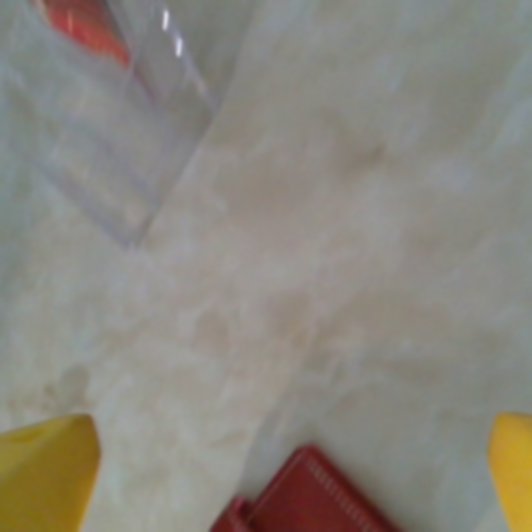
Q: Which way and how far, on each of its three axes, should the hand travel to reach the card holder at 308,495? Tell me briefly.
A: The fingertips need to go 1 cm right, 9 cm down and 5 cm forward.
